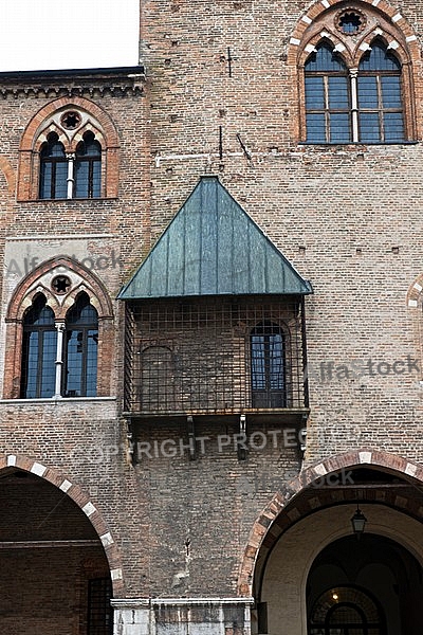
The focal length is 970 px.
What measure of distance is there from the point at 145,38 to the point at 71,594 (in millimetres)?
12831

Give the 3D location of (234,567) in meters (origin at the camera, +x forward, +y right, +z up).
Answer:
(18.86, 0.44, -4.85)

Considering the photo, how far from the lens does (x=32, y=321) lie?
21.0 meters

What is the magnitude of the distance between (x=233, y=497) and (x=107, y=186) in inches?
292

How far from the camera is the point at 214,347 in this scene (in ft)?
65.6

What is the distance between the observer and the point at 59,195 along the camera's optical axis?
21875 mm

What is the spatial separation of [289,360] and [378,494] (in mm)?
4509

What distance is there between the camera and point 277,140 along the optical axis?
71.3ft

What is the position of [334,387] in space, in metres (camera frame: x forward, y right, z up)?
(19.86, 2.52, -1.44)

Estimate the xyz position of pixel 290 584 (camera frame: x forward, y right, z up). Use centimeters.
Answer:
(2247, 182, -617)

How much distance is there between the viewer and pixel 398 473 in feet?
64.0

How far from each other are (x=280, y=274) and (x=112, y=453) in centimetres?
502

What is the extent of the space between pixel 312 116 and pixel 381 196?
2583 millimetres

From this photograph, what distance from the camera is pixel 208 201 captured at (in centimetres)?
2114

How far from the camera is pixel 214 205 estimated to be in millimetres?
21062

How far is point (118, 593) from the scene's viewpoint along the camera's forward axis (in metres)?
18.9

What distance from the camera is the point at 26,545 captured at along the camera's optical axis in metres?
20.1

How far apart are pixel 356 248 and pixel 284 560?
745 cm

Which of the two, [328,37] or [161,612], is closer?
[161,612]
